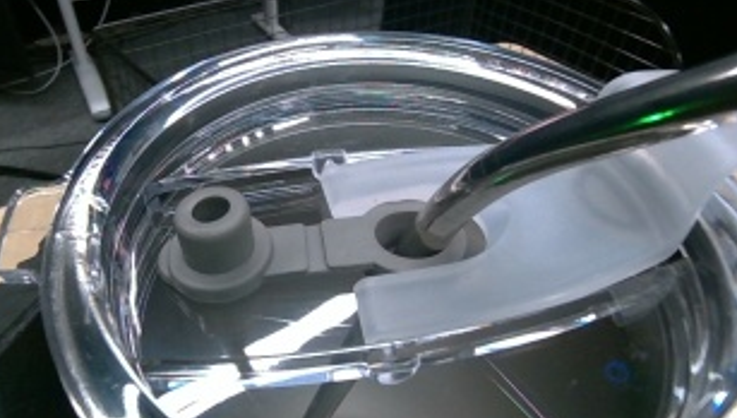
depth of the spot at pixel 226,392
It's roughly 2.8 inches from the lens.
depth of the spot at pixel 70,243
It's roughly 3.0 inches from the lens.
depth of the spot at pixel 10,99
It's roughly 65.9 inches from the lens.
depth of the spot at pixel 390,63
It's roughly 5.8 inches from the lens.
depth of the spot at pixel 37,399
It's roughly 2.7 inches from the lens.
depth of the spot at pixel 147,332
It's roughly 3.2 inches from the lens.
